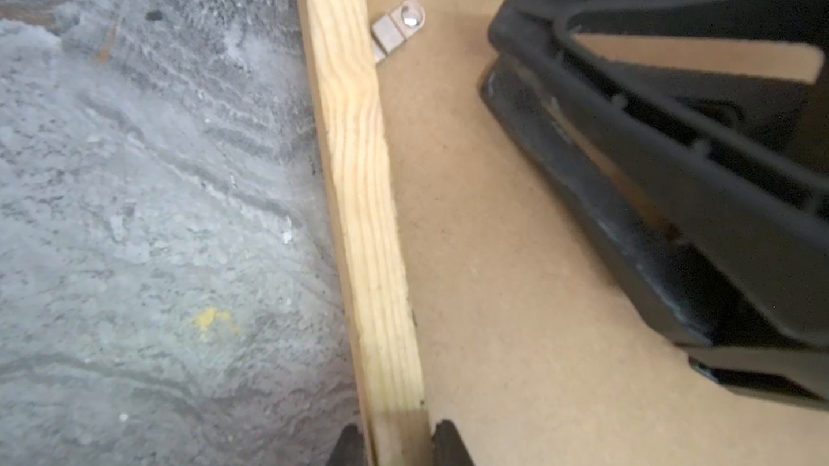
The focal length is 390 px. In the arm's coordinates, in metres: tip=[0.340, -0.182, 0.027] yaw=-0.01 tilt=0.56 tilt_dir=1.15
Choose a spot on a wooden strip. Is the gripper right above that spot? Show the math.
Wooden strip: pixel (359, 204)
Spot straight below the gripper: (393, 446)
Gap right in the image ≈ -0.010 m
Gap up in the image ≈ 0.054 m
Image right, in the arm's axes = (cos(yaw), sin(yaw)) = (cos(-0.01), sin(-0.01)) = (1.000, -0.010)
Image up, in the arm's axes = (-sin(yaw), cos(yaw)) = (0.010, 1.000)
Move = gap right · image right + gap up · image up = -0.010 · (1.000, -0.010) + 0.054 · (0.010, 1.000) = (-0.009, 0.054) m
Target = tip + move = (0.340, -0.182) + (-0.009, 0.054) = (0.331, -0.128) m
Length of the move = √((-0.009)² + 0.054²) = 0.055 m
Lined up (within 0.02 m)? 0.055 ≥ 0.02, so no
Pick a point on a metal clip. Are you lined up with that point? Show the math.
Metal clip: pixel (402, 22)
Spot straight below the gripper: (393, 446)
Gap right in the image ≈ 0.004 m
Gap up in the image ≈ 0.102 m
Image right, in the arm's axes = (cos(yaw), sin(yaw)) = (cos(-0.01), sin(-0.01)) = (1.000, -0.010)
Image up, in the arm's axes = (-sin(yaw), cos(yaw)) = (0.010, 1.000)
Move = gap right · image right + gap up · image up = 0.004 · (1.000, -0.010) + 0.102 · (0.010, 1.000) = (0.005, 0.102) m
Target = tip + move = (0.340, -0.182) + (0.005, 0.102) = (0.345, -0.080) m
Length of the move = √(0.005² + 0.102²) = 0.102 m
Lined up (within 0.02 m)? 0.102 ≥ 0.02, so no
